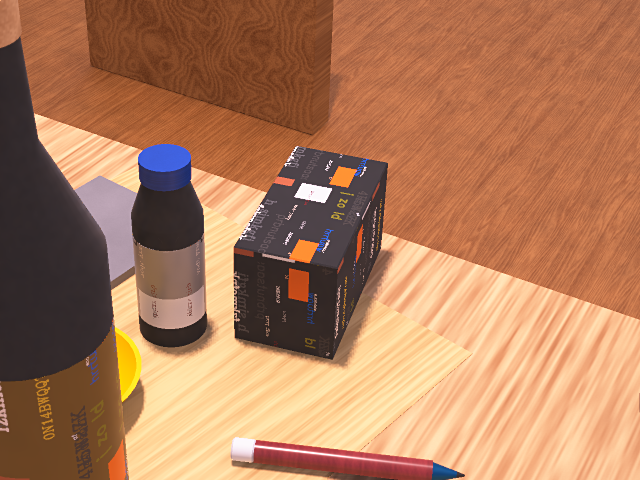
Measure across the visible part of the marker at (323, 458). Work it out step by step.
Actual span: about 12.8 cm
Edge pixels: (231, 448), (464, 475)
Span in pixels = sqrt((464 - 231)^2 + (475 - 448)^2) = 235 px
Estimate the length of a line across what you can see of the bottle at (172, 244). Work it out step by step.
Actual span: about 4.1 cm
Edge pixels: (133, 247), (204, 243)
Span in pixels = sqrt((204 - 133)^2 + (247 - 243)^2) = 71 px
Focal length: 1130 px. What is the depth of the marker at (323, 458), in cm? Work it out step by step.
Depth = focal length * actual span / span in pixels = 1130 * 12.8 / 235 = 61.5 cm
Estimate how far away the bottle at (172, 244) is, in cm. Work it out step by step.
Depth = focal length * actual span / span in pixels = 1130 * 4.1 / 71 = 65.3 cm
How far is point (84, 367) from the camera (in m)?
0.466
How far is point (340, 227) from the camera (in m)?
0.682
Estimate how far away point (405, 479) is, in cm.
61.0
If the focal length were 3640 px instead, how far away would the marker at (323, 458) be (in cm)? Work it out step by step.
Depth = focal length * actual span / span in pixels = 3640 * 12.8 / 235 = 198.3 cm
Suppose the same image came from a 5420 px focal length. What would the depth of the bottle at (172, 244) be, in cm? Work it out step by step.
Depth = focal length * actual span / span in pixels = 5420 * 4.1 / 71 = 313.0 cm
